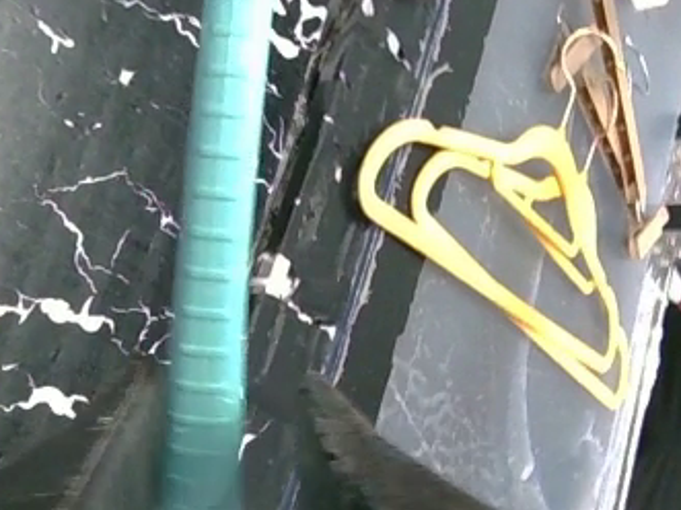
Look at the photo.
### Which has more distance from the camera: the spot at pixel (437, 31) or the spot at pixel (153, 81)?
The spot at pixel (437, 31)

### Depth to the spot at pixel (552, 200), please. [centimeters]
63.3 centimetres

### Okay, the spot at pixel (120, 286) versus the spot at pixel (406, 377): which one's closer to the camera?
The spot at pixel (120, 286)

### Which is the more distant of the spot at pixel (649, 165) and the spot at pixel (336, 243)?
The spot at pixel (649, 165)

